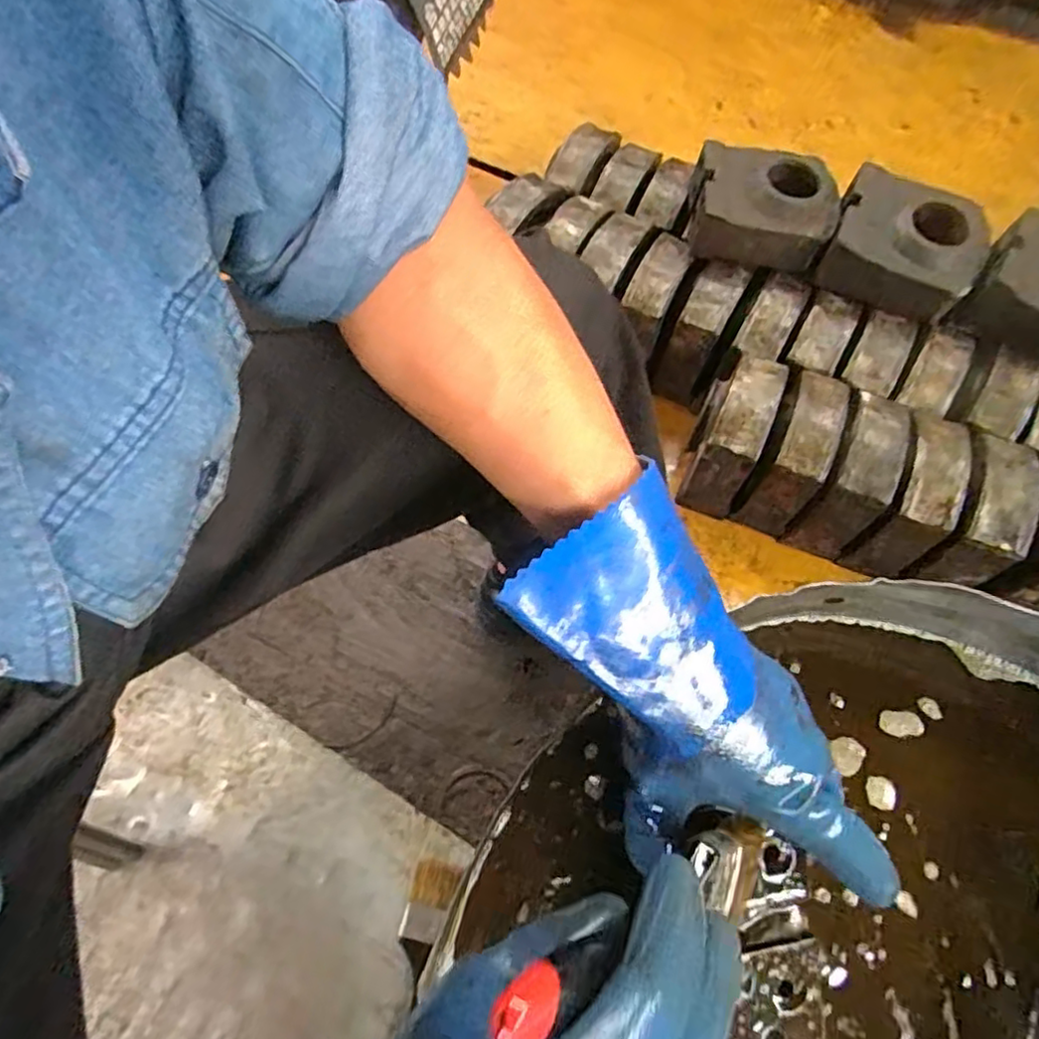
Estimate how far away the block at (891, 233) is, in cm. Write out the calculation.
Opposite edges: (841, 211), (984, 265)
Physical size ≈ 20.1 cm
Apparent size = √((984 − 841)² + (265 − 211)²) = 153 px
Focal length ≈ 650 px
Distance = focal length × physical size / apparent size = 650 × 20.1 / 153 = 85.4 cm
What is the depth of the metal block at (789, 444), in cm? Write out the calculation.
Opposite edges: (829, 378), (759, 530)
Physical size ≈ 22.2 cm
Apparent size = √((829 − 759)² + (530 − 378)²) = 167 px
Distance = focal length × physical size / apparent size = 650 × 22.2 / 167 = 86.4 cm
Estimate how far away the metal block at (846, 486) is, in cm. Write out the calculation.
Opposite edges: (895, 403), (818, 555)
Physical size ≈ 22.0 cm
Apparent size = √((895 − 818)² + (555 − 403)²) = 170 px
Distance = focal length × physical size / apparent size = 650 × 22.0 / 170 = 84.1 cm
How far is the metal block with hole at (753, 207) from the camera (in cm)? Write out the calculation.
Opposite edges: (690, 197), (838, 220)
Physical size ≈ 20.2 cm
Apparent size = √((838 − 690)² + (220 − 197)²) = 150 px
Distance = focal length × physical size / apparent size = 650 × 20.2 / 150 = 87.5 cm
